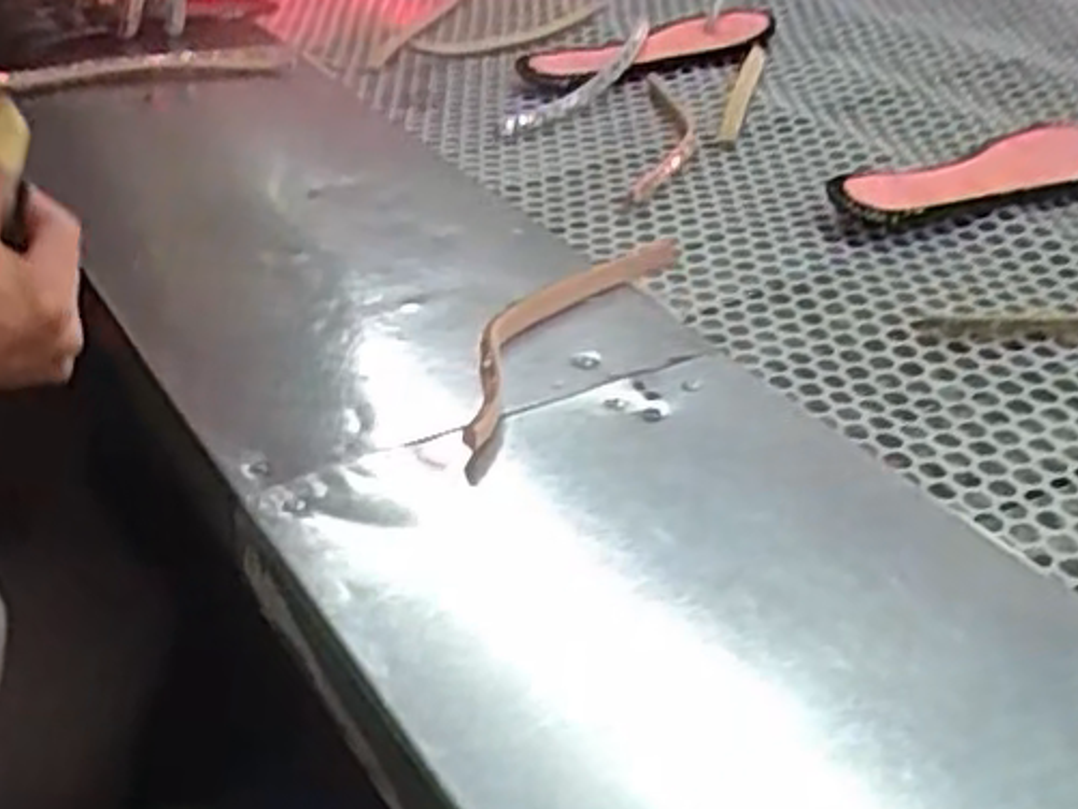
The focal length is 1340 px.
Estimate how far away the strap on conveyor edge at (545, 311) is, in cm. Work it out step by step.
Edges: (674, 243), (465, 476)
Real size ~ 14.9 cm
Size in pixels = sqrt((674 - 465)**2 + (476 - 243)**2) = 313 px
Distance = focal length * real size / size in pixels = 1340 * 14.9 / 313 = 63.8 cm
